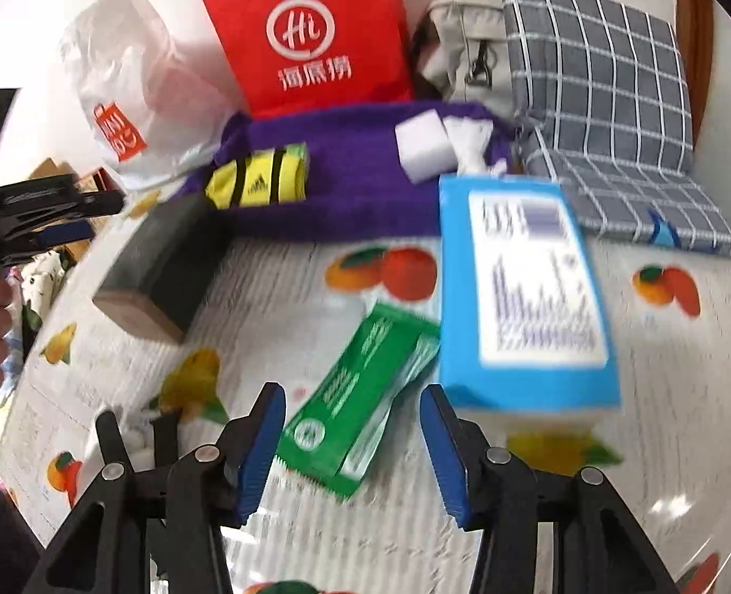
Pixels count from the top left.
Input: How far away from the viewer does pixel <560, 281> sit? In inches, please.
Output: 5.8 inches
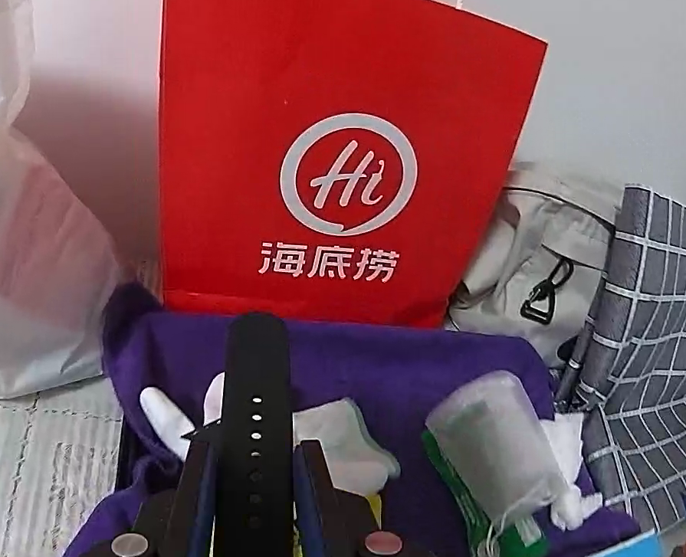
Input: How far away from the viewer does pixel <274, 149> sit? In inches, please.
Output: 10.3 inches
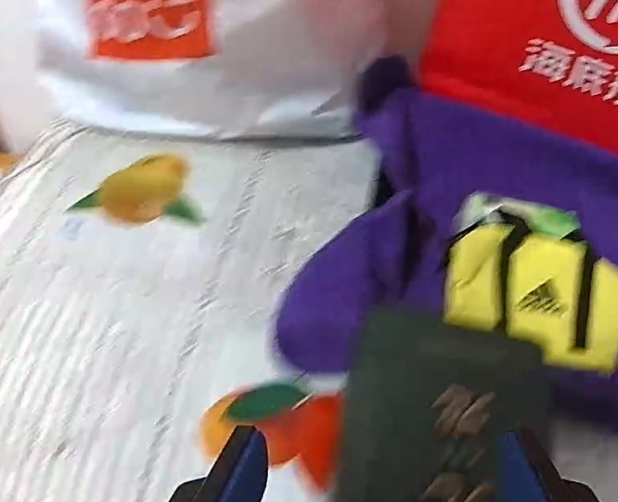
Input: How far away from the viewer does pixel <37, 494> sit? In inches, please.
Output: 7.1 inches
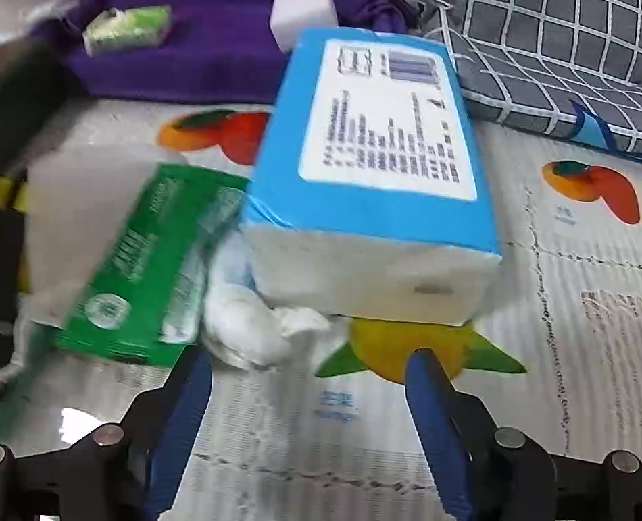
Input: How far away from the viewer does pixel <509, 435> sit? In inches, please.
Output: 3.0 inches
